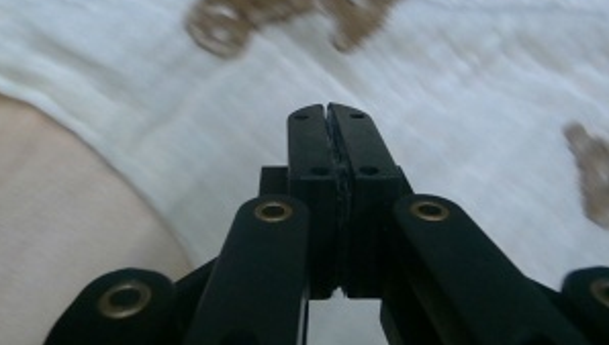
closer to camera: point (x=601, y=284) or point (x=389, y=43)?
point (x=601, y=284)
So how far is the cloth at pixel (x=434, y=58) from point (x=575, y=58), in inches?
2.4
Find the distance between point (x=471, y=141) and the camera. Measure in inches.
6.4
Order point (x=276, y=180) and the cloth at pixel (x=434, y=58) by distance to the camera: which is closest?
point (x=276, y=180)
